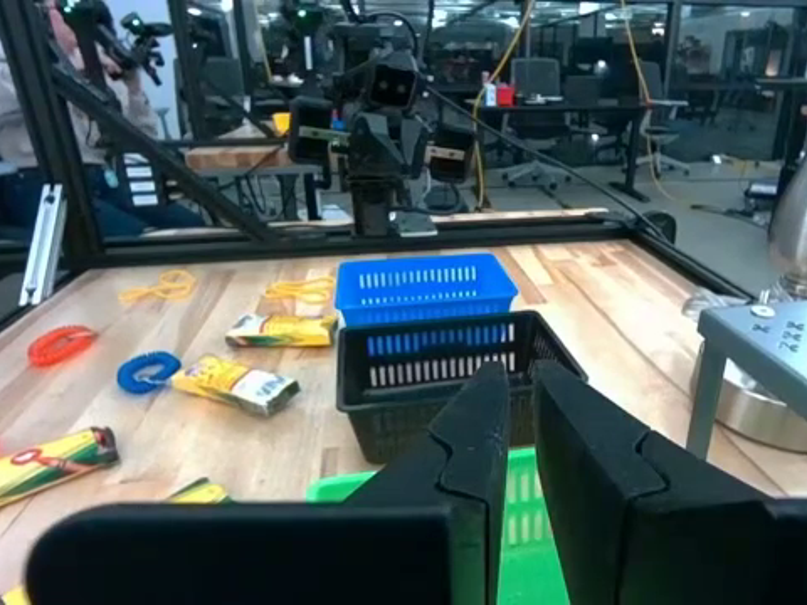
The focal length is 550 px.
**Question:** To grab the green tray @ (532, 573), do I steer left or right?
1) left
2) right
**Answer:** 2) right

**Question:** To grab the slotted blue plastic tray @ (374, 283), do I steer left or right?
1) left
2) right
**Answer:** 1) left

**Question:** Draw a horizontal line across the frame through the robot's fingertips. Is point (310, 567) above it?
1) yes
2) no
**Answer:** 2) no

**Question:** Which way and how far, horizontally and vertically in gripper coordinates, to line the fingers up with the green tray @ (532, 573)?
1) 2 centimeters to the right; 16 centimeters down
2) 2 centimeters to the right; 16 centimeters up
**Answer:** 1) 2 centimeters to the right; 16 centimeters down

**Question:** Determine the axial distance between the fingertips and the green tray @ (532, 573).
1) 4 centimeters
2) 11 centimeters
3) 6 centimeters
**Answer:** 2) 11 centimeters

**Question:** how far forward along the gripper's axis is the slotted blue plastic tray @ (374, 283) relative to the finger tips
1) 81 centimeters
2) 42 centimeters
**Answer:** 2) 42 centimeters

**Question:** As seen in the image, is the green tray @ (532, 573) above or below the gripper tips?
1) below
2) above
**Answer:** 1) below

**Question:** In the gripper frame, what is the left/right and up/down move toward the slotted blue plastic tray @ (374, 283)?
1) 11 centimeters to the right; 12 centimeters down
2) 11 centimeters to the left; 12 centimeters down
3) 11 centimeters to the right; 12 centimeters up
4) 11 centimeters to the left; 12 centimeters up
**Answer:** 2) 11 centimeters to the left; 12 centimeters down

